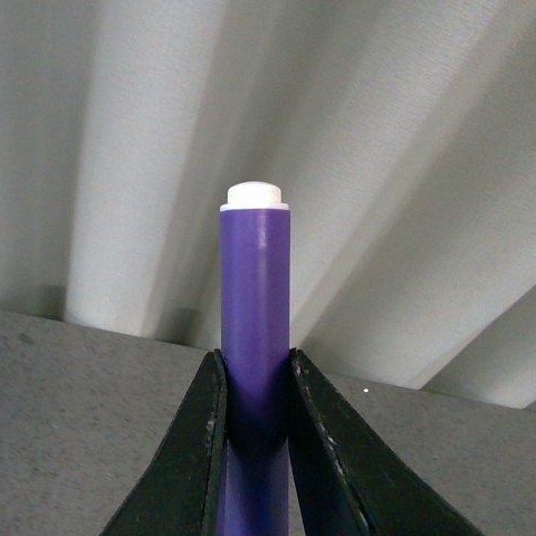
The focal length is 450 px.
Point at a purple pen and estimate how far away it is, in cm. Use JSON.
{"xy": [255, 220], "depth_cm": 8.9}
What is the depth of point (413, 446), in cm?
42.7
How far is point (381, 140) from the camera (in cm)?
28.4
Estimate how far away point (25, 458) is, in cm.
31.0
